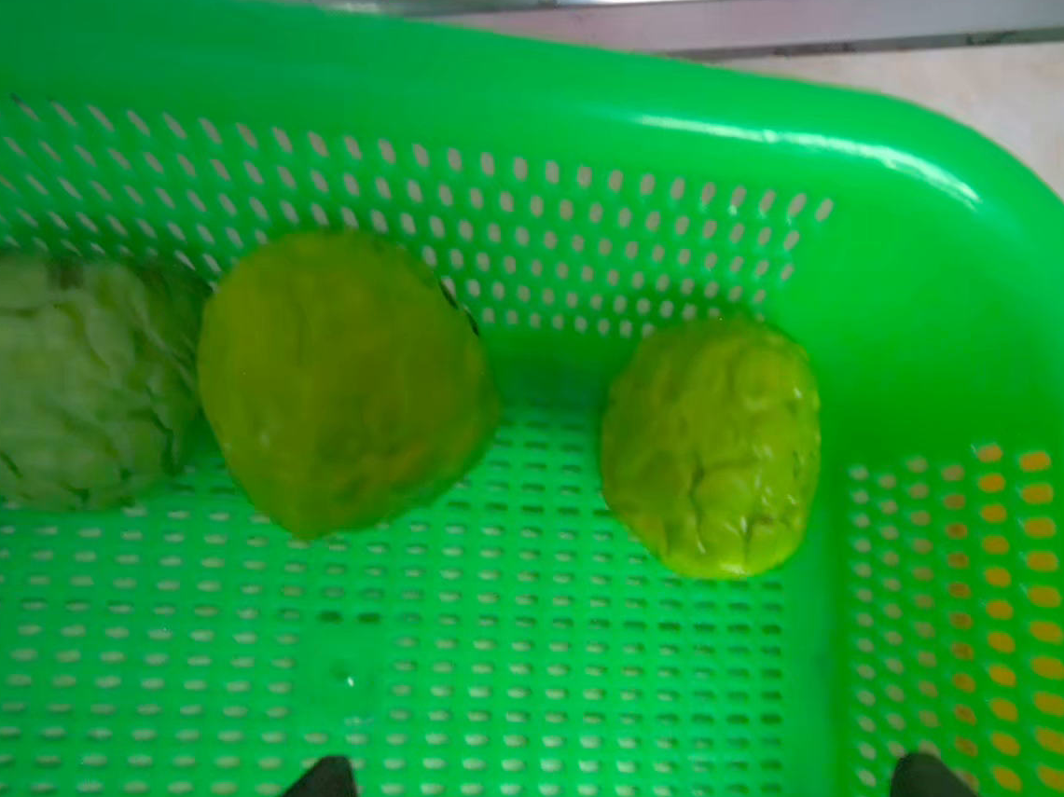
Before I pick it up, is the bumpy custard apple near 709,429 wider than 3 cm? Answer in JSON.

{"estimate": true}

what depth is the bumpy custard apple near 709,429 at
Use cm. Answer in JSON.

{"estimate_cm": 15.0}

